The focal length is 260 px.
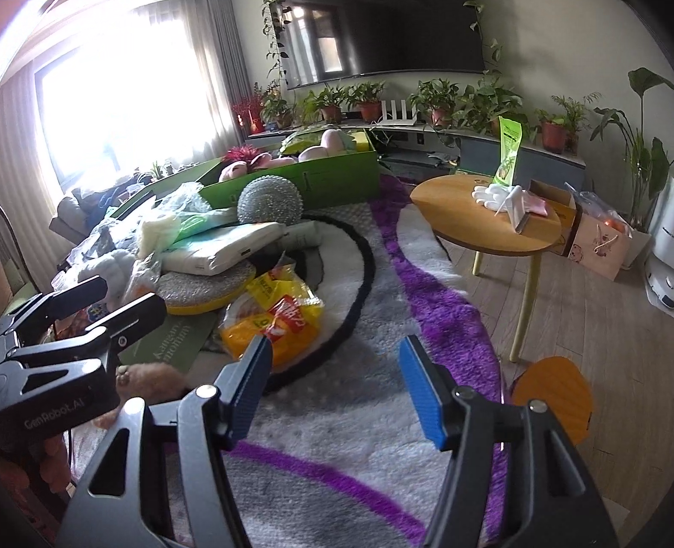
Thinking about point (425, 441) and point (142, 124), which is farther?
point (142, 124)

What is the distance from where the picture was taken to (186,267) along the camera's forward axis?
218mm

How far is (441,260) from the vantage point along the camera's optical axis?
22.3cm

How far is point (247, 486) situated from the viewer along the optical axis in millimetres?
105

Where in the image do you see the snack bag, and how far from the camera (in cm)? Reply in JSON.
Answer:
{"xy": [276, 320], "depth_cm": 17.2}

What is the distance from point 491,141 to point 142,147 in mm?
2827

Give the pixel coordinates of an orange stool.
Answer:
[553, 392]

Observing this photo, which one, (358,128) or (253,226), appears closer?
(253,226)

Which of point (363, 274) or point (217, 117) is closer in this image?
point (363, 274)

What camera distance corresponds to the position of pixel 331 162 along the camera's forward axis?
0.303m

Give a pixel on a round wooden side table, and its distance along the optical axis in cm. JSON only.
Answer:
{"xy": [485, 217], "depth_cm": 47.5}

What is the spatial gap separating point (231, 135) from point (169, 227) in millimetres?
2735

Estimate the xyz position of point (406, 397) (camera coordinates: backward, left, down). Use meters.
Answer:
(-0.138, -0.041, 0.073)

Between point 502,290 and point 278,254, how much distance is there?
89.3 cm

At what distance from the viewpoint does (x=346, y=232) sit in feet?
0.924

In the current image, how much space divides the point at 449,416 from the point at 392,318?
0.118 metres

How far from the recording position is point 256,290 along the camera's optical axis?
198mm

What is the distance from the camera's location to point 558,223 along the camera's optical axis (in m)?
0.425

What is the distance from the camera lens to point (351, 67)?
1.392 meters

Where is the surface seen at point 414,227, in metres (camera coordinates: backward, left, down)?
(-0.270, -0.083, -0.049)
